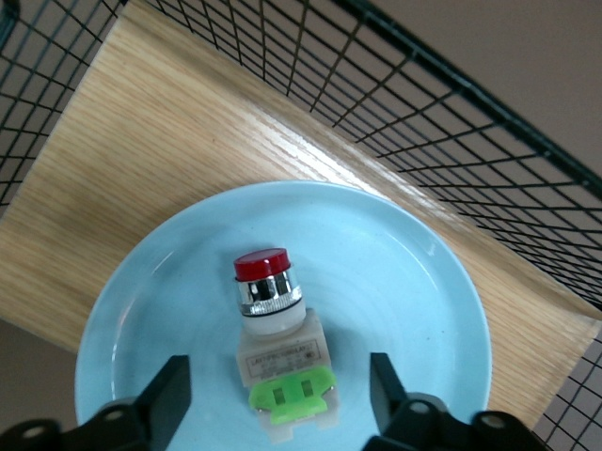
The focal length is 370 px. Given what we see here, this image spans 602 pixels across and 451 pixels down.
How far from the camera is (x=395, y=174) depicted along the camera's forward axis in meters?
0.176

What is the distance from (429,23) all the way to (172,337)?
0.330 metres

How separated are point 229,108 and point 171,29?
1.57 inches

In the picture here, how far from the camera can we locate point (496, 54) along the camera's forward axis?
33.3cm

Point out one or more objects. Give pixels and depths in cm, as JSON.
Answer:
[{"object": "pale blue plate", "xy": [403, 283], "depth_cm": 18.2}, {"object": "red button", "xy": [277, 342], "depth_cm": 15.2}]

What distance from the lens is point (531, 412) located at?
207 mm

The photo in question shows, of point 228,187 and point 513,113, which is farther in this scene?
point 228,187

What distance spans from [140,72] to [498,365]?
0.764 ft

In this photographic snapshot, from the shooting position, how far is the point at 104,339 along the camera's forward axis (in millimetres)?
154

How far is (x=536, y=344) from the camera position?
0.662ft

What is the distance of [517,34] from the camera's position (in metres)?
0.332

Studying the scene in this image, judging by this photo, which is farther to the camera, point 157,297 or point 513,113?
point 157,297

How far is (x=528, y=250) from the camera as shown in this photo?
18.7 centimetres

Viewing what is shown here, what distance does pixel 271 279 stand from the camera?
0.150m

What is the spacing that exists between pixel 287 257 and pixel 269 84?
3.07 inches

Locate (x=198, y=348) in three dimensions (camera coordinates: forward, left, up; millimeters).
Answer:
(174, 50, -57)

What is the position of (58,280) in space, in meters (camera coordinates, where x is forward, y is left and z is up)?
(0.163, 0.111, -0.023)

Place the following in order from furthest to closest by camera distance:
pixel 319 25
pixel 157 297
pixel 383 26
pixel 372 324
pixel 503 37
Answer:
pixel 503 37, pixel 319 25, pixel 372 324, pixel 157 297, pixel 383 26
